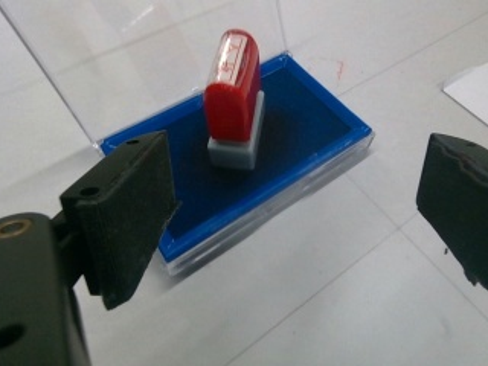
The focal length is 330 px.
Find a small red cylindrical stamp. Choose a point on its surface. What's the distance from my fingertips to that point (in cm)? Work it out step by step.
Where the fingertips would meet: pixel (289, 168), depth ≈ 10.8 cm
Small red cylindrical stamp: pixel (232, 87), depth ≈ 13.8 cm
Forward = object depth − fingertip depth = 13.8 − 10.8 = 3.0 cm
Right of the fingertips ≈ -2.2 cm
Down from the fingertips ≈ -3.5 cm
Total distance = √(forward² + right² + down²) = √(3.0² + (-2.2)² + (-3.5)²) = 5.1 cm
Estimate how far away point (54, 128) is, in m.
0.209
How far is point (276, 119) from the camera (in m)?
0.198
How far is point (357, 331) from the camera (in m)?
0.152
